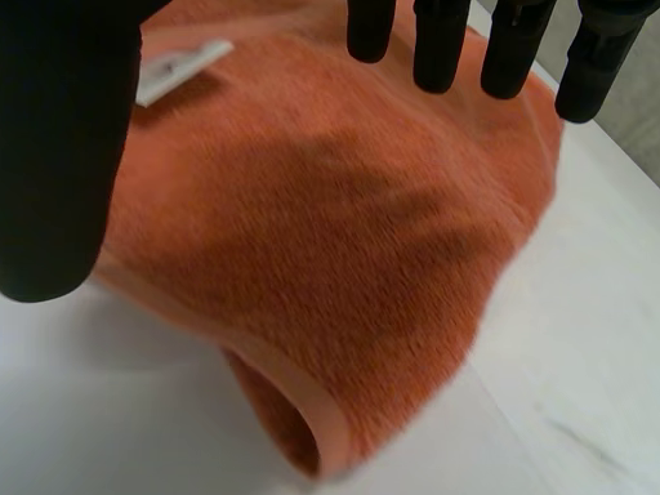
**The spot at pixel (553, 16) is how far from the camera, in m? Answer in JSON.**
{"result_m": 0.694}

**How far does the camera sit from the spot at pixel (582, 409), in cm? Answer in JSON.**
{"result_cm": 24.4}

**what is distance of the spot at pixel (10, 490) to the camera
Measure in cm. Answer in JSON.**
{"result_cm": 14.9}

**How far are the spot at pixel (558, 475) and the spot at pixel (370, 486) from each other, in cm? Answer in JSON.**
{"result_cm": 9.2}

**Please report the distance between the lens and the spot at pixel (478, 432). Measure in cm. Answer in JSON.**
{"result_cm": 21.2}

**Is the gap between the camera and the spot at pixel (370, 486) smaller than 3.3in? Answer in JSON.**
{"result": false}

